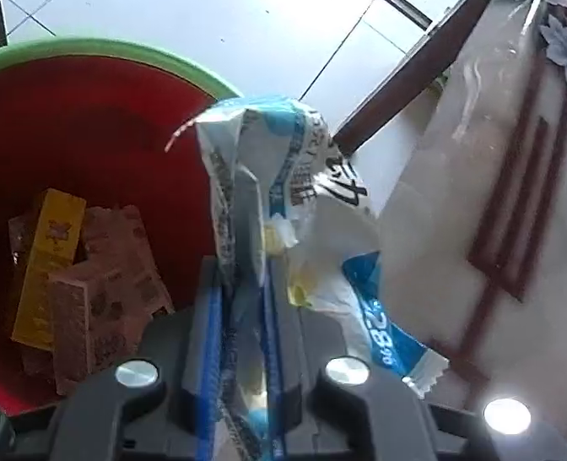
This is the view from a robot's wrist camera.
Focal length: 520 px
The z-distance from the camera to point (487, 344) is 23.2 cm.
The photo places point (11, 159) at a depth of 33.9 cm.
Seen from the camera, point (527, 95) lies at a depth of 29.7 cm.
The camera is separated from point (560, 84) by 31.7 cm.
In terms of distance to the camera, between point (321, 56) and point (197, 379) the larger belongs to point (321, 56).
